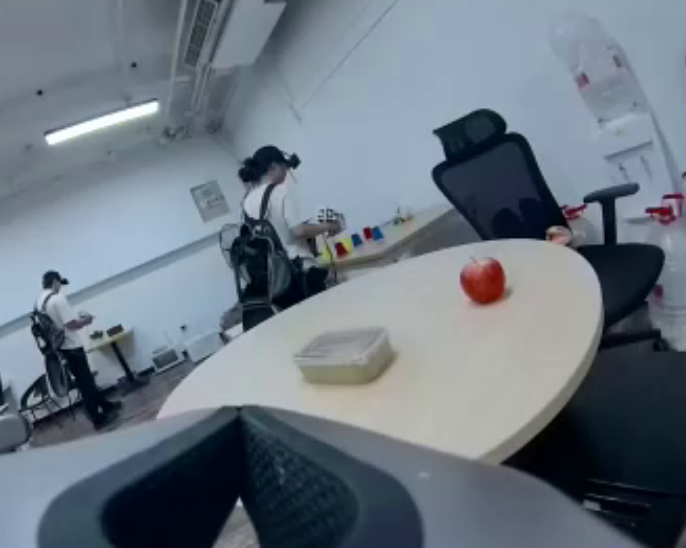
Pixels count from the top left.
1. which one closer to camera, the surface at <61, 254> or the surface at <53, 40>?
the surface at <53, 40>
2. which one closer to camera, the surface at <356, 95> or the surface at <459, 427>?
the surface at <459, 427>
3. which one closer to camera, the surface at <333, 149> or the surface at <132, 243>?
the surface at <333, 149>
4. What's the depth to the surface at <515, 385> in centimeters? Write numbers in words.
thirty-seven centimetres
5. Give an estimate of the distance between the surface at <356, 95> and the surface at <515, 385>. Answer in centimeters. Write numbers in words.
two hundred sixty-eight centimetres
